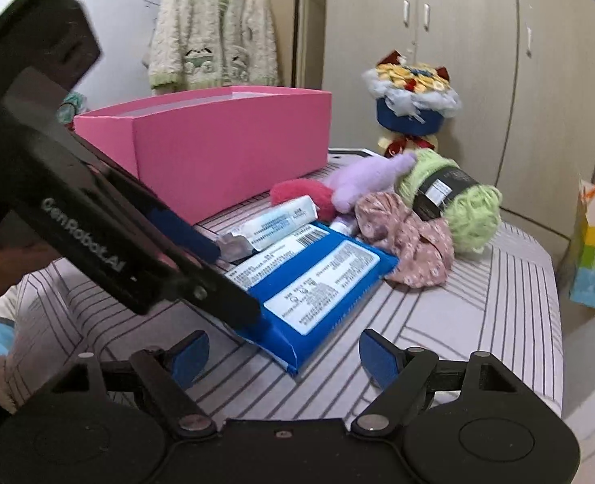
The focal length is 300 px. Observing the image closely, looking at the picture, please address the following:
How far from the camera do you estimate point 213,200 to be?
0.277m

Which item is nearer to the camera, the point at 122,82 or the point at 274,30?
the point at 274,30

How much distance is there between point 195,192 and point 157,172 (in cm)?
4.6

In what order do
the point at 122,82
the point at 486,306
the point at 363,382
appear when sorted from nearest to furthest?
1. the point at 363,382
2. the point at 486,306
3. the point at 122,82

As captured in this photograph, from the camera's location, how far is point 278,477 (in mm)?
39

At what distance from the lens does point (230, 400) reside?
0.126 m

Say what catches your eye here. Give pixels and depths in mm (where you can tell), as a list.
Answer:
- blue pack (327, 278): 186 mm
- colourful gift bag (590, 250)

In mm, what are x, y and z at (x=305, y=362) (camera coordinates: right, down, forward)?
(4, 63, 151)

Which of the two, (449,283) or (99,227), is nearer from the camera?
(99,227)

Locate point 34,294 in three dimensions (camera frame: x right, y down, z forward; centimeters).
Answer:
(-20.2, 3.5, 16.4)

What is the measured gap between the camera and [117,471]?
33 mm

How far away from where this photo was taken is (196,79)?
3.236 ft

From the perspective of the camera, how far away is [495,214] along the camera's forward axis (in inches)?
8.81

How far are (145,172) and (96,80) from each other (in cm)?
154.2

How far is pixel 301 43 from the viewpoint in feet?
3.679

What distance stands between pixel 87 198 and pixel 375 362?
0.122 m

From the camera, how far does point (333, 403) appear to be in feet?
0.425

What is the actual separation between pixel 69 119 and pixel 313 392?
62.36 inches
